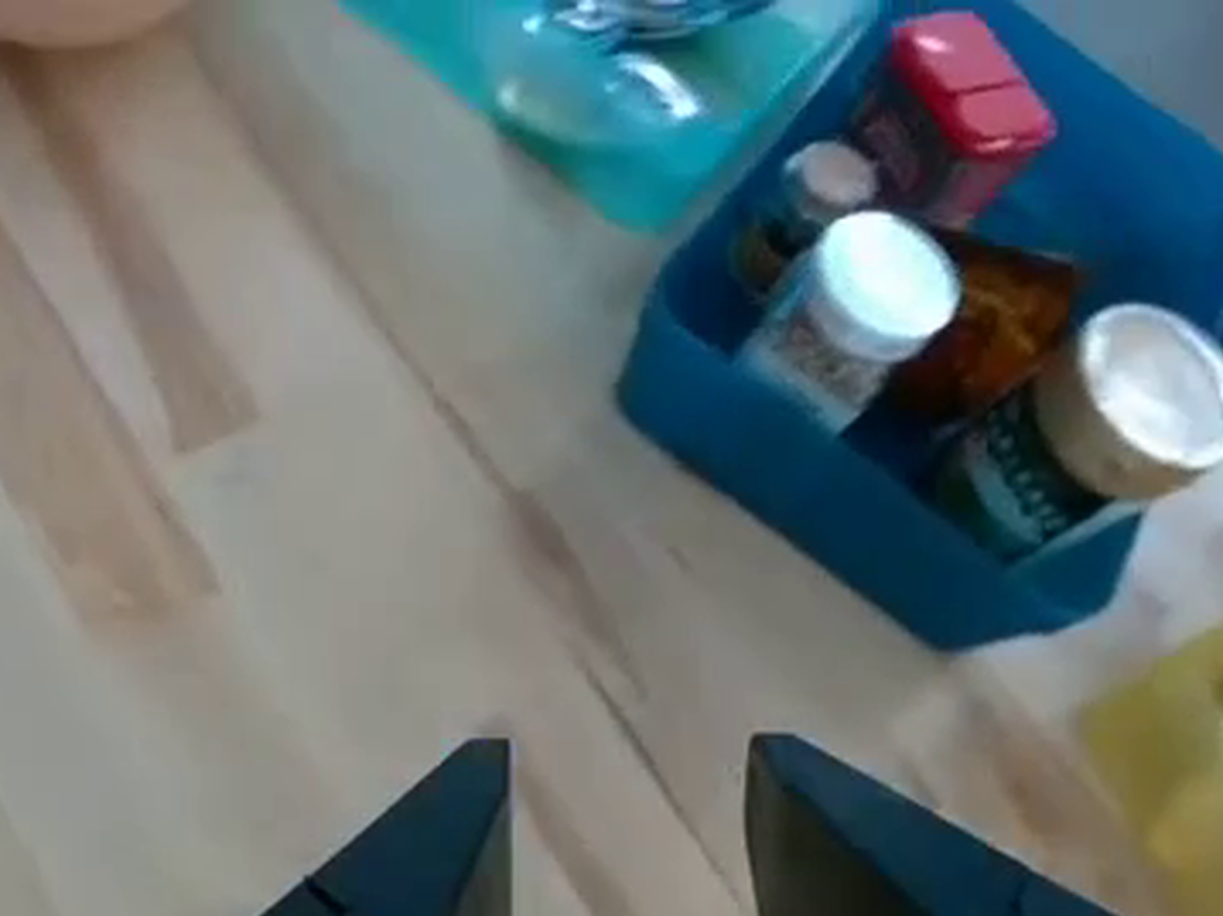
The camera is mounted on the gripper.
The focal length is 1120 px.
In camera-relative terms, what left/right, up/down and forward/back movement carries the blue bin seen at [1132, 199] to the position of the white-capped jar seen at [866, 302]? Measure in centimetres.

left by 16.7 / down by 9.2 / back by 16.6

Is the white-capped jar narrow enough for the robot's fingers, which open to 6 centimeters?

Yes

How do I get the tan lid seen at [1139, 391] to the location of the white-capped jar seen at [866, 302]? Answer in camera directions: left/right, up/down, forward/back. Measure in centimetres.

left by 8.7 / up by 2.4 / back by 1.1

